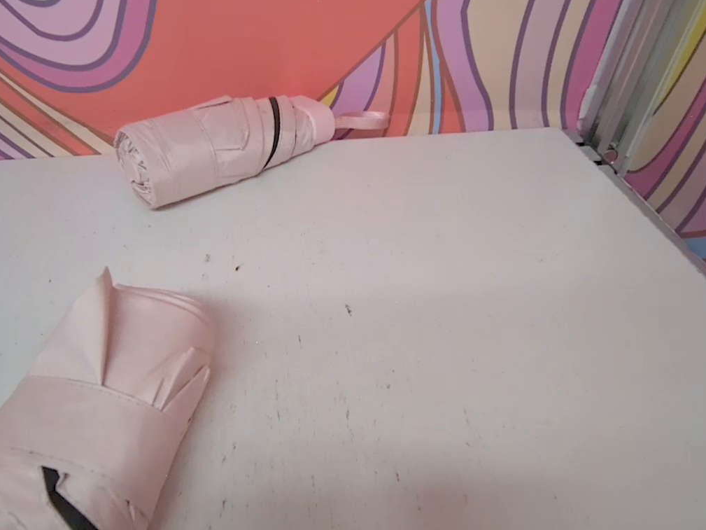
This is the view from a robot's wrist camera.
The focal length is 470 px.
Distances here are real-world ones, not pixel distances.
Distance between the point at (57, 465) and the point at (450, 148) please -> approx. 34.3 cm
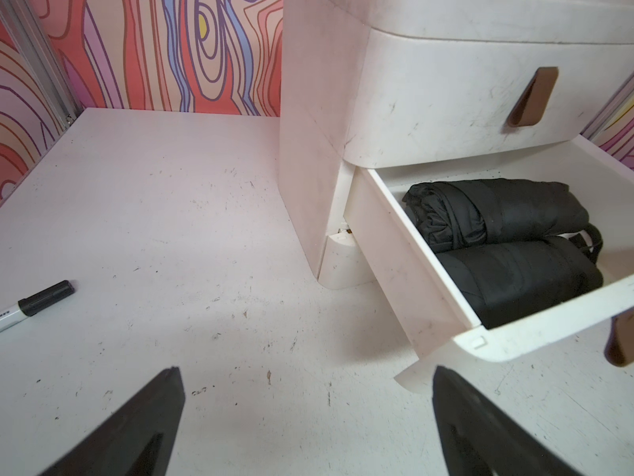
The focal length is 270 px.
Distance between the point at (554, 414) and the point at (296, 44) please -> approx. 39.2 cm
